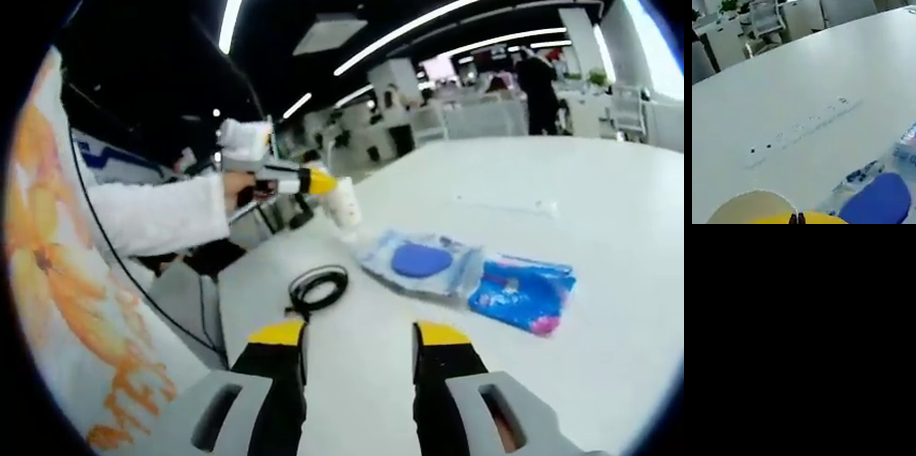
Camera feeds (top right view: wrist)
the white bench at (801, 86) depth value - 59.3 centimetres
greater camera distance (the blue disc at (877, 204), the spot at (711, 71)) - The spot at (711, 71)
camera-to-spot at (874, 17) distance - 115.6 centimetres
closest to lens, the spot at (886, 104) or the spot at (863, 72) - The spot at (886, 104)
